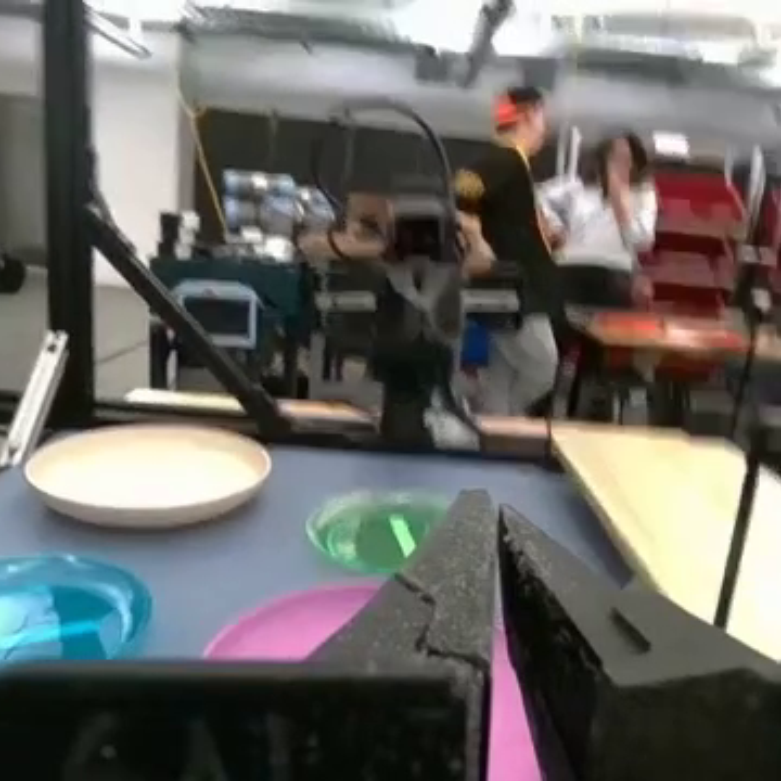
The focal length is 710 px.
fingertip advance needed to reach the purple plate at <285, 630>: 24 centimetres
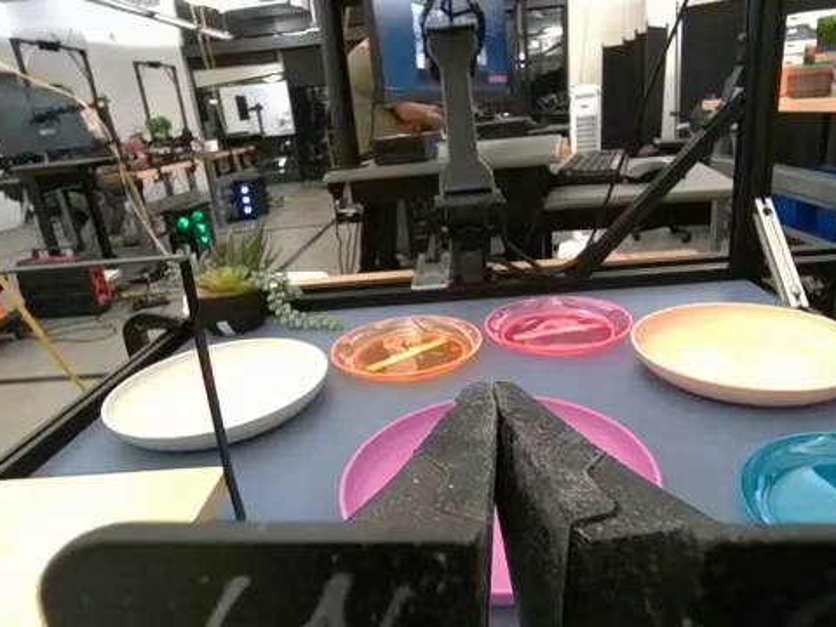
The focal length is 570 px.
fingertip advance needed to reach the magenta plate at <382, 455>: 24 centimetres
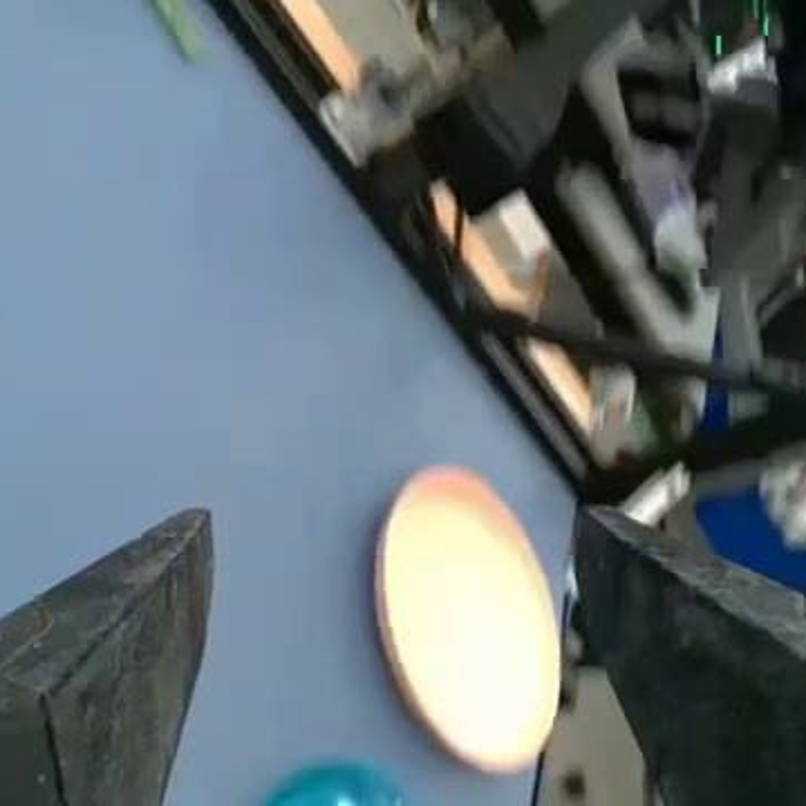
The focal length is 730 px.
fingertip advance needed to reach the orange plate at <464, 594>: 33 centimetres
